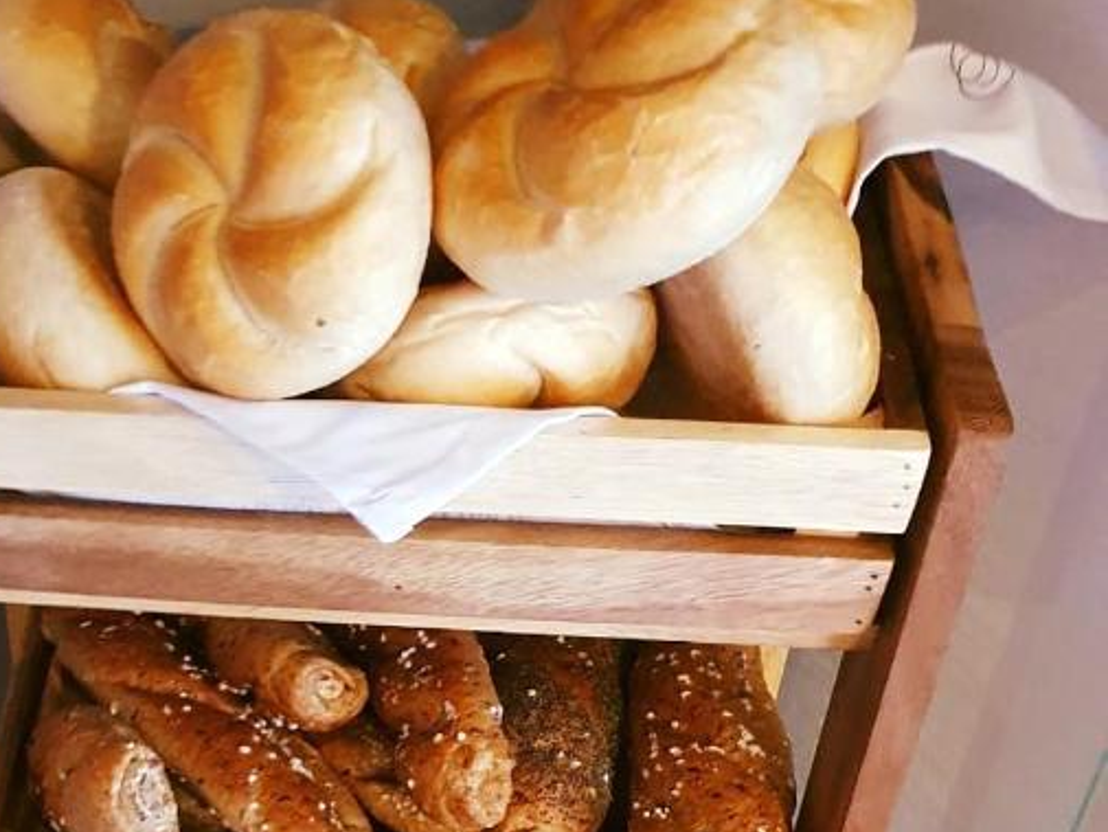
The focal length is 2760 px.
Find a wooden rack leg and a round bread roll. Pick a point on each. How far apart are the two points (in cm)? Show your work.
Wooden rack leg: pixel (902, 633), depth: about 88.8 cm
Round bread roll: pixel (275, 205), depth: about 82.0 cm
Offset in the image plane: about 23.4 cm
Depth offset = 88.8 - 82.0 = 6.8 cm
Straight-line distance = sqrt(offset in the image plane^2 + depth offset^2) = sqrt(23.4^2 + 6.8^2) = 24.4 cm
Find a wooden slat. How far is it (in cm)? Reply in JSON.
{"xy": [402, 571], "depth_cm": 88.0}
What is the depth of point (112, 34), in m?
0.90
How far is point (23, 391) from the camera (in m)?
0.85
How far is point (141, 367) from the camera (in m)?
0.85
